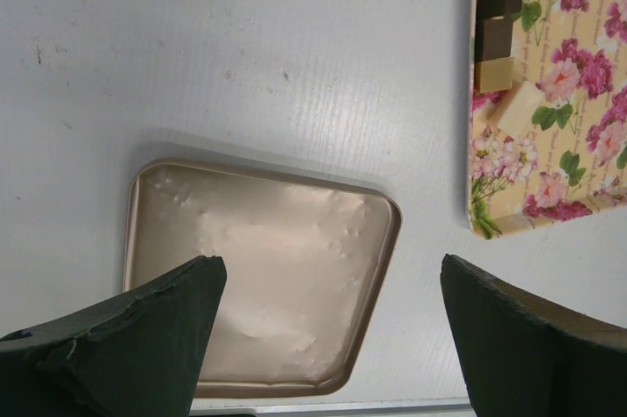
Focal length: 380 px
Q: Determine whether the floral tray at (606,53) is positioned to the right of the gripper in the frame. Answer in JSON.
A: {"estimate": true}
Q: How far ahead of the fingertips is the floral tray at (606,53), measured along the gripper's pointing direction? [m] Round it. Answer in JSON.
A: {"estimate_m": 0.20}
